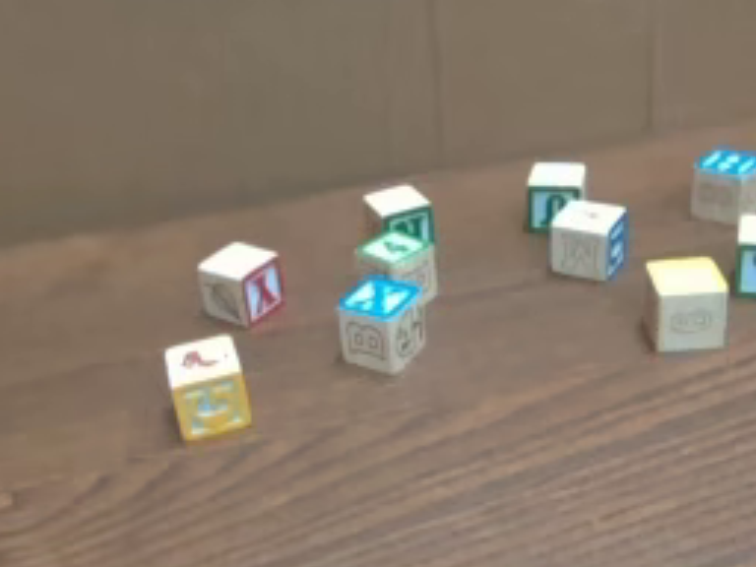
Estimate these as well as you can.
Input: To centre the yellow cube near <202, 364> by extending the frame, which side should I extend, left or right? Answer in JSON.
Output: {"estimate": "left"}
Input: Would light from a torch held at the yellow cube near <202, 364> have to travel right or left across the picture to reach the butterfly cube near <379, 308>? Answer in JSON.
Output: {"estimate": "right"}
